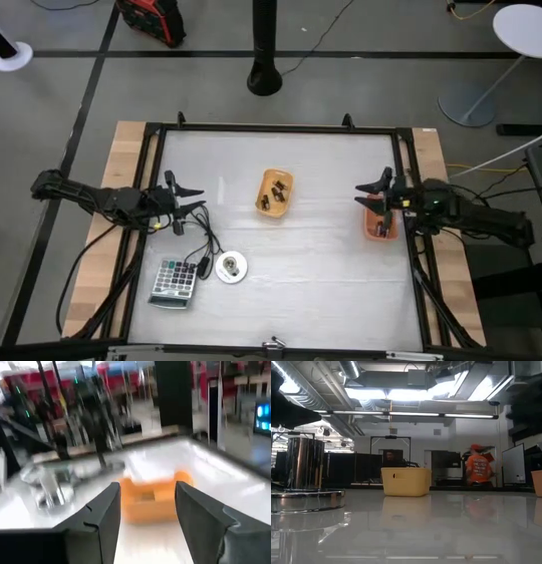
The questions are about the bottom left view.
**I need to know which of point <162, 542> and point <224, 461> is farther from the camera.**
point <224, 461>

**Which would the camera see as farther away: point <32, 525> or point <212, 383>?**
point <212, 383>

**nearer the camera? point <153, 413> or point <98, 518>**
point <98, 518>

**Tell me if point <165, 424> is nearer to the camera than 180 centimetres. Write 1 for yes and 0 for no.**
0

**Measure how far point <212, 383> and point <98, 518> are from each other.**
333.3 centimetres

